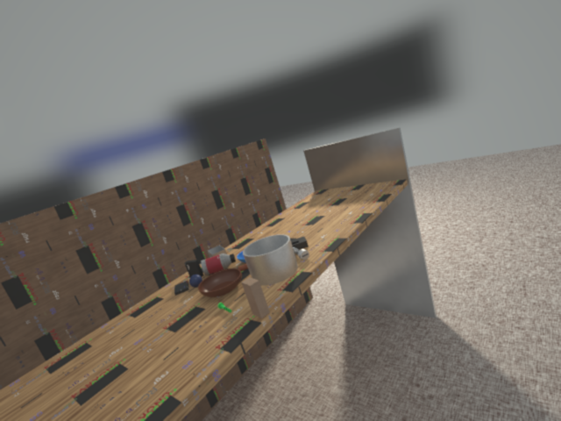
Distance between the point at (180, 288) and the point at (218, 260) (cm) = 14.6
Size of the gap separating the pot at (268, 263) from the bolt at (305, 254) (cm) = 1.5
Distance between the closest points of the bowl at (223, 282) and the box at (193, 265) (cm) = 10.5
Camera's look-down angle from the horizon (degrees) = 14
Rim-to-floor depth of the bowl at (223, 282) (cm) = 2.9
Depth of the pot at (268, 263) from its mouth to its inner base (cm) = 8.7
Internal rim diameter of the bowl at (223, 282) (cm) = 12.3
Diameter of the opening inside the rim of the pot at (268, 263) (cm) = 13.3
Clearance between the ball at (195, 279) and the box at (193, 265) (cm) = 4.4
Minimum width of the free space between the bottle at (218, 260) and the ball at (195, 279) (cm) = 3.3
